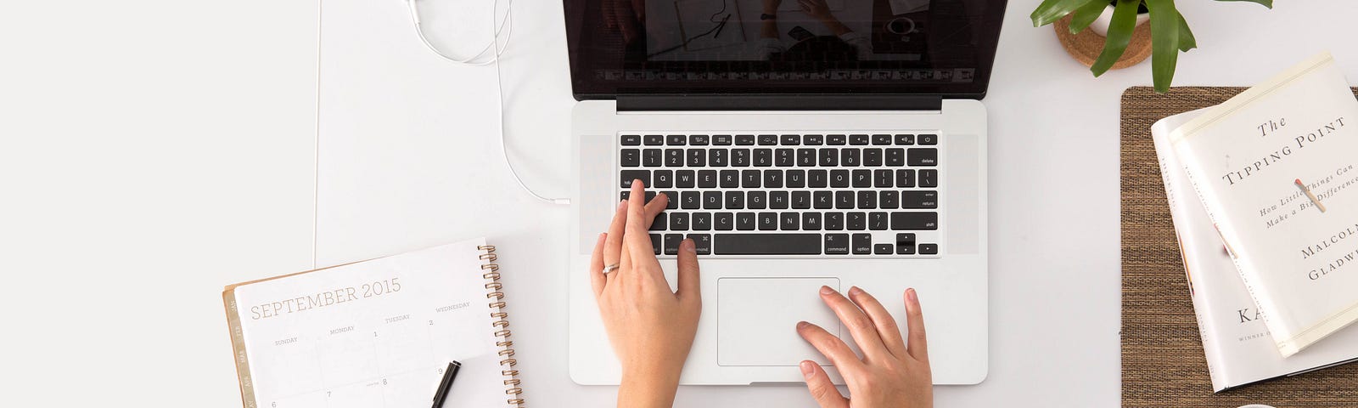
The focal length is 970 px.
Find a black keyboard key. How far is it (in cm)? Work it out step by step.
Position in the image: (766, 244)
Edge pixels: (713, 244), (819, 244)
Size in pixels = 819 − 713 = 106 px
True size ≈ 9.1 cm
Distance from the camera = focal length × true size ÷ size in pixels = 970 × 9.1 ÷ 106 = 83.3 cm
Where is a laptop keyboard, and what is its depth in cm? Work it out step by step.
Position in the image: (789, 192)
Edge pixels: (618, 184), (936, 201)
Size in pixels = √((936 − 618)² + (201 − 184)²) = 318 px
True size ≈ 27.4 cm
Distance from the camera = focal length × true size ÷ size in pixels = 970 × 27.4 ÷ 318 = 83.6 cm
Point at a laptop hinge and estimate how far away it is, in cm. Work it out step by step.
Position in the image: (776, 102)
Edge pixels: (618, 102), (941, 102)
Size in pixels = 941 − 618 = 323 px
True size ≈ 28.3 cm
Distance from the camera = focal length × true size ÷ size in pixels = 970 × 28.3 ÷ 323 = 85.0 cm
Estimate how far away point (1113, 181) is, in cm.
86.1
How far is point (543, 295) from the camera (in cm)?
86.3
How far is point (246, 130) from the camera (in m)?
0.894
